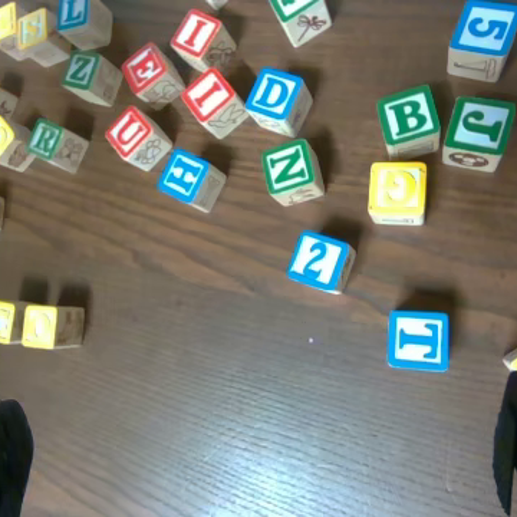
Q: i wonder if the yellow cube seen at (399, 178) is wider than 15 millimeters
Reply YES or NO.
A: YES
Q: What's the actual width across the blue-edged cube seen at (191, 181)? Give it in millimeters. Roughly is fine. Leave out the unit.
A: 40
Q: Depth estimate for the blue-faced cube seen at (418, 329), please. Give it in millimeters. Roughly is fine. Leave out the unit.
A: 246
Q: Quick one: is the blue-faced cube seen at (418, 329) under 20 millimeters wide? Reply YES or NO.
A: NO
